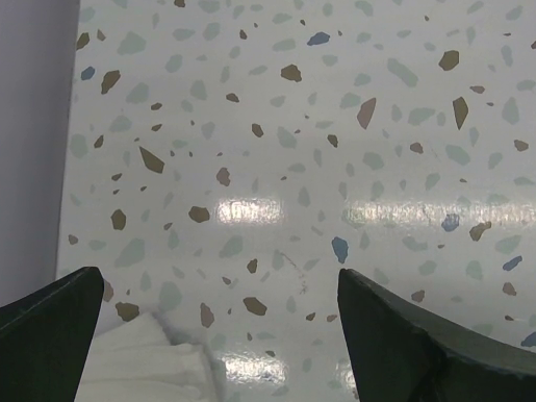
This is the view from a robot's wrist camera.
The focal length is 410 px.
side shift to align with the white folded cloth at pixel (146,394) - Left 66 mm.
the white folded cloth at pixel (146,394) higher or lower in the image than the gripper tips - Lower.
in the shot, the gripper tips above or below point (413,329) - Above.
